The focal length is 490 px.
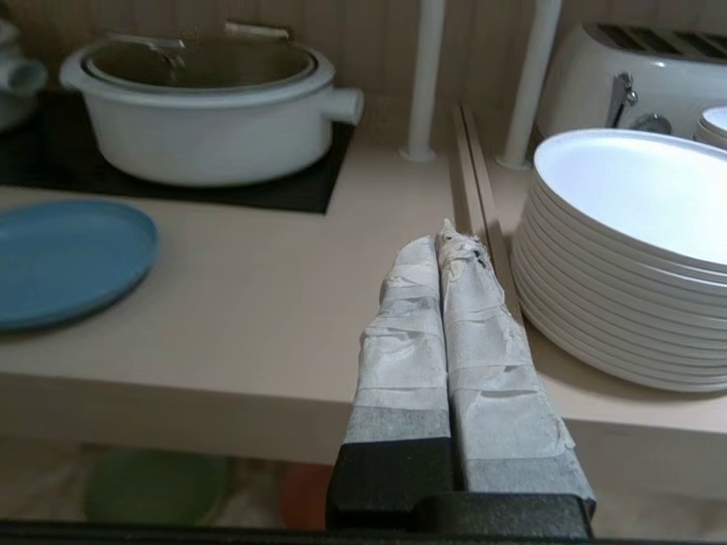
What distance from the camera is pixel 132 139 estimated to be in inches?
22.17

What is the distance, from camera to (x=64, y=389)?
356 mm

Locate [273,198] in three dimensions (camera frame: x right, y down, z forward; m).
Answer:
(-0.100, -0.083, 0.555)

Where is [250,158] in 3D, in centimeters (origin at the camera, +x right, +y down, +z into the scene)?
(-12.9, -13.1, 56.9)

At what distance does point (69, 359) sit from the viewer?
0.362 m

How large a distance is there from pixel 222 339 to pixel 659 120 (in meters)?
0.573

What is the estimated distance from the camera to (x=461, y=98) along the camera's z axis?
0.824 m

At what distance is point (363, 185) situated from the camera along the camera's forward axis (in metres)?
0.586

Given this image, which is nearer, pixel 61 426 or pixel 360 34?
pixel 61 426

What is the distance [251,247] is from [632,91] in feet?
1.570

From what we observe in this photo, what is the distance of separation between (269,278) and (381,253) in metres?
0.111

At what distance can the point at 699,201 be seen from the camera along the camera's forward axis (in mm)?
356

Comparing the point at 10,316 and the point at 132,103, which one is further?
the point at 132,103

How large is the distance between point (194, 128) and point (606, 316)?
45.4 centimetres

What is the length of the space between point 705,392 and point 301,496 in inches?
21.08

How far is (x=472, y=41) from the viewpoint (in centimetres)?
79.0

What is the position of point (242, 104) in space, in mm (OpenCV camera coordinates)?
(-128, -180, 531)

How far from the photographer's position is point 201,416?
0.357 m

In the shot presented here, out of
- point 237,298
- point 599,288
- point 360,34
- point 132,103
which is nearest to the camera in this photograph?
point 599,288

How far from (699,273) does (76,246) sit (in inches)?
20.04

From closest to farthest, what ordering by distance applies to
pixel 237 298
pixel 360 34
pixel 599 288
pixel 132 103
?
pixel 599 288, pixel 237 298, pixel 132 103, pixel 360 34

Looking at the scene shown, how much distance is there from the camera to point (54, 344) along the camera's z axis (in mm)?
373

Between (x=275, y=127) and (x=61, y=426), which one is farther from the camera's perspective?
(x=275, y=127)
